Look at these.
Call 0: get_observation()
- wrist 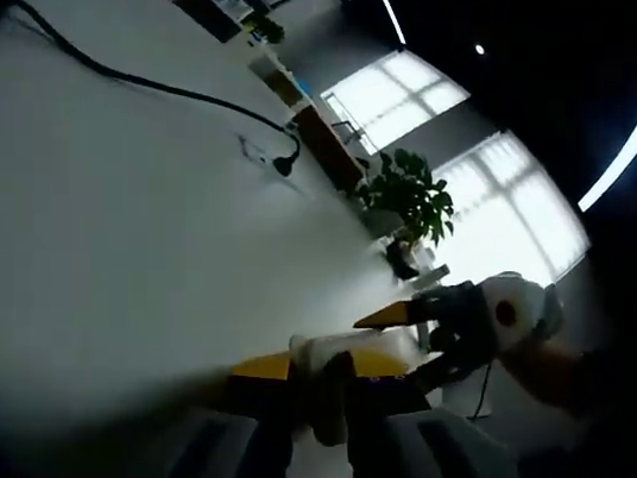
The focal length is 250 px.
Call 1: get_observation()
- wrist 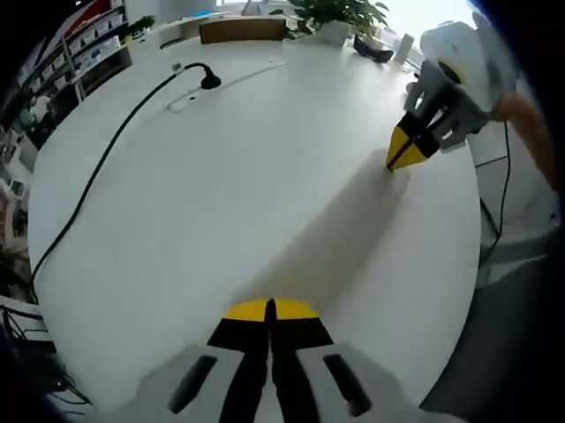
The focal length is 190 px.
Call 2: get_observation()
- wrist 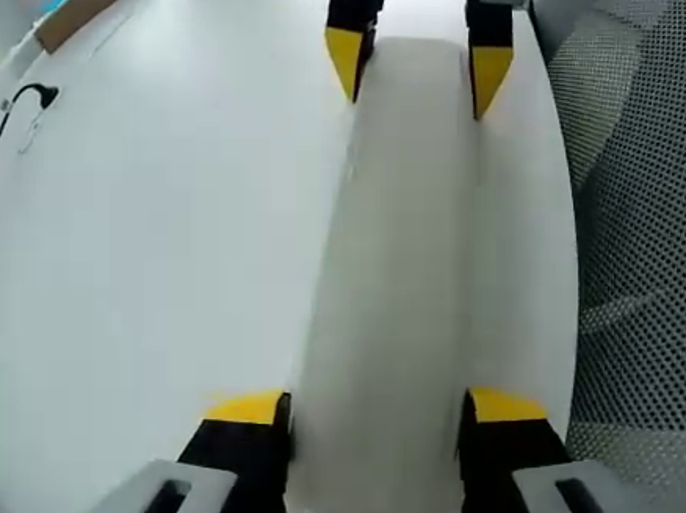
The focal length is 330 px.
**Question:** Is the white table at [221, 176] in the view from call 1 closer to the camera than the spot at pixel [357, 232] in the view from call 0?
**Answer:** yes

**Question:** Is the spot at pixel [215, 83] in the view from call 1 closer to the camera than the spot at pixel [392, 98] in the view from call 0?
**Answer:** yes

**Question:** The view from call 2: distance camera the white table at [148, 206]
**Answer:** 18 cm

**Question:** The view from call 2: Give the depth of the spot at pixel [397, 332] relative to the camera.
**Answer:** 10 cm

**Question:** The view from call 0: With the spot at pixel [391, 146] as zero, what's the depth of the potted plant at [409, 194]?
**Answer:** -209 cm

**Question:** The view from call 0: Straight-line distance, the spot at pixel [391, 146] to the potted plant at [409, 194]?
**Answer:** 239 cm

